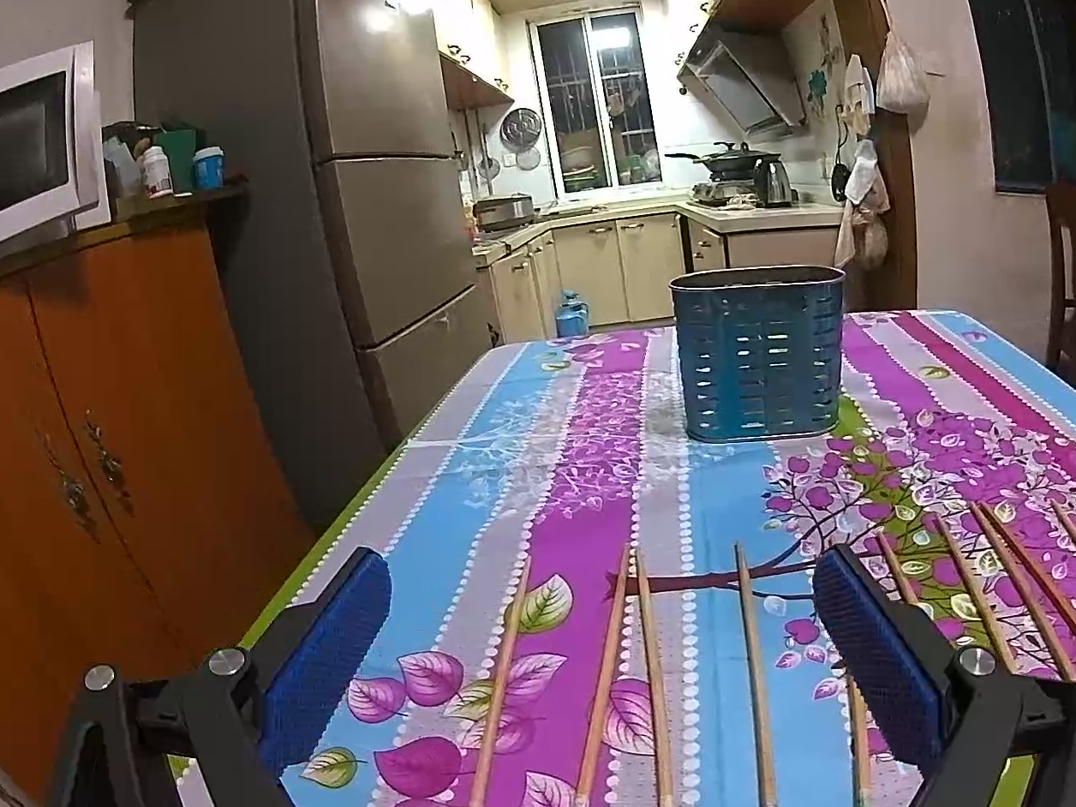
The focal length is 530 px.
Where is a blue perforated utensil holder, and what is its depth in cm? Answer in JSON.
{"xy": [760, 336], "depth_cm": 43.3}
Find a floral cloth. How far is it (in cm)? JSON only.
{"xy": [559, 456], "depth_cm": 50.2}
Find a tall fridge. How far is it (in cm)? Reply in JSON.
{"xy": [289, 50], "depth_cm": 68.9}
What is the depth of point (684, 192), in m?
3.277
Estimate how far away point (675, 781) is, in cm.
19.7
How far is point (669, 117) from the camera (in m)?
3.315
